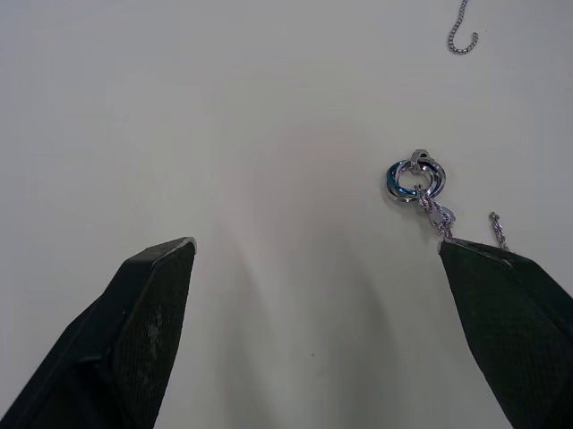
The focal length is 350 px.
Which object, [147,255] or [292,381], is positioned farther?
[292,381]

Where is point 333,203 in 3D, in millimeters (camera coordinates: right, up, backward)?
(20, 5, -152)

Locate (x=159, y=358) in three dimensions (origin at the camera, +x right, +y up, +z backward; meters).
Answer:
(-0.026, -0.029, -0.072)

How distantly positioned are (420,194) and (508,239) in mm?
37

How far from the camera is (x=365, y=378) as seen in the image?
0.402 ft

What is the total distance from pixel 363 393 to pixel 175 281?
0.258 feet

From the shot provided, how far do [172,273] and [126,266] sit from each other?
1.2cm

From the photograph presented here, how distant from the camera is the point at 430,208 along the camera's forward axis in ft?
0.47

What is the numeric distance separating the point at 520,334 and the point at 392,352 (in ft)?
0.21

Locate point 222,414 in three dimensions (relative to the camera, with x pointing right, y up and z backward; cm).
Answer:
(-2.3, -6.9, -12.2)

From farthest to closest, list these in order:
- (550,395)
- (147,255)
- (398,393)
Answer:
(398,393) → (147,255) → (550,395)

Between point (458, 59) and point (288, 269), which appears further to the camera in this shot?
point (458, 59)

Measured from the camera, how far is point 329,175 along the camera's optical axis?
0.516 feet

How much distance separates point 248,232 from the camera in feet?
0.49

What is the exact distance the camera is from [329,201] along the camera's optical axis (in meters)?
0.15

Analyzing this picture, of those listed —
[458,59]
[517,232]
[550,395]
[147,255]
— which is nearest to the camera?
[550,395]

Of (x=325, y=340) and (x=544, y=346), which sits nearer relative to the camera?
(x=544, y=346)

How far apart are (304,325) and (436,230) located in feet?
0.21

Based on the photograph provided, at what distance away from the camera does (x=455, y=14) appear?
0.19 meters

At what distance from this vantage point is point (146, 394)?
6.5cm

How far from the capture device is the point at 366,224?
0.15m

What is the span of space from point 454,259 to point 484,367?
0.03 meters

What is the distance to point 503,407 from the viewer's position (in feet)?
0.23
